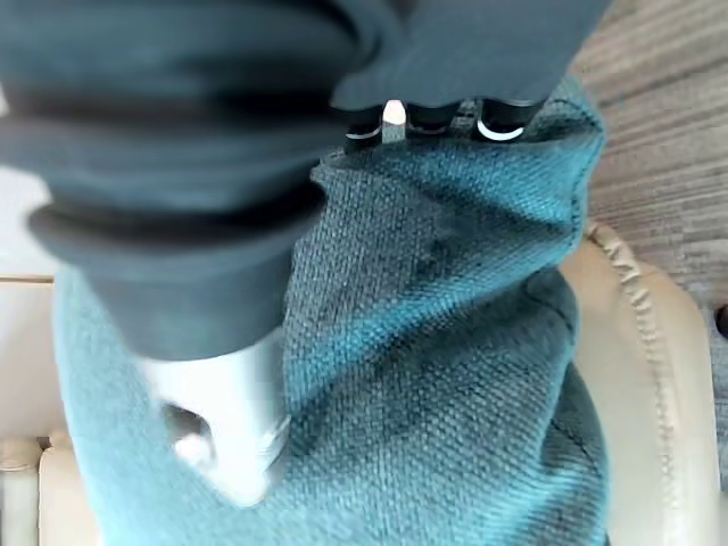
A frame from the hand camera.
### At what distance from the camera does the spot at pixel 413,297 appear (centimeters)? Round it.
Its depth is about 10 cm.

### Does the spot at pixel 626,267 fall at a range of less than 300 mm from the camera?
Yes

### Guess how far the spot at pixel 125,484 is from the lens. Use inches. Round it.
The spot at pixel 125,484 sits about 7 in away.

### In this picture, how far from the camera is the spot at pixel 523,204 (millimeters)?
115 mm.

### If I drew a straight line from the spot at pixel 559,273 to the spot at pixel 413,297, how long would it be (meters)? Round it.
approx 0.06 m

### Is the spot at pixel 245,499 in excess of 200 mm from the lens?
No

